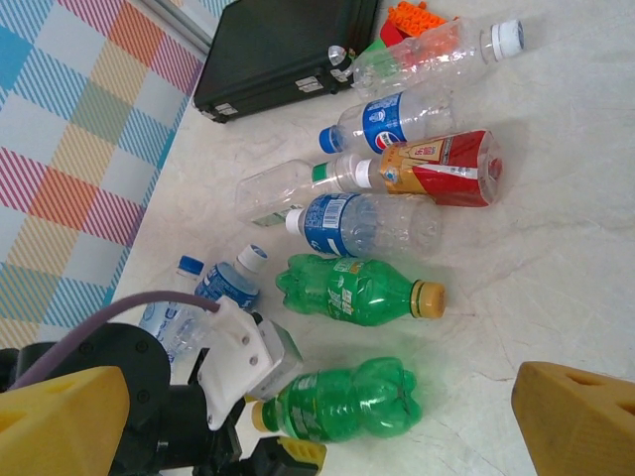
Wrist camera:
If the robot picked up the green plastic bottle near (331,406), which horizontal direction would it need to carry it to reach the white cap near (508,37)? Answer: right
Up or down in the image: which way must the white cap near (508,37) move to reach the green plastic bottle? Answer: down
